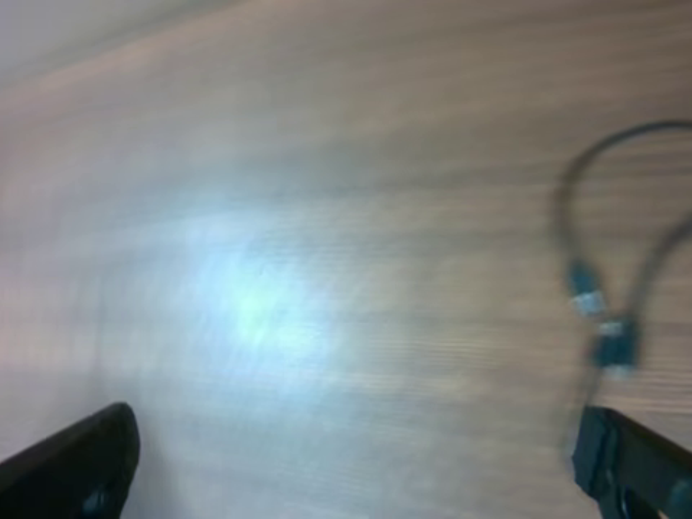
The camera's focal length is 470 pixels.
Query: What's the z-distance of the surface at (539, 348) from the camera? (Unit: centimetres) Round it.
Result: 29 centimetres.
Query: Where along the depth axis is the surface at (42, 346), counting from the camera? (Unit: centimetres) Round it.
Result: 51 centimetres.
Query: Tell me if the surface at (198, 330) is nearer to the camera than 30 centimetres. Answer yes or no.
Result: No.
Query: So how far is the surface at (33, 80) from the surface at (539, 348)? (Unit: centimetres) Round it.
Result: 70 centimetres.
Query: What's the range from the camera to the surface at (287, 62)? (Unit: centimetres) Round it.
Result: 44 centimetres.
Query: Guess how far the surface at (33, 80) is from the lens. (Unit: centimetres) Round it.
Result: 63 centimetres.
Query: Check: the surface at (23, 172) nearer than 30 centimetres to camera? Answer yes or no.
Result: No.
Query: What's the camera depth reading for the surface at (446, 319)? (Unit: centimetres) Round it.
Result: 32 centimetres.
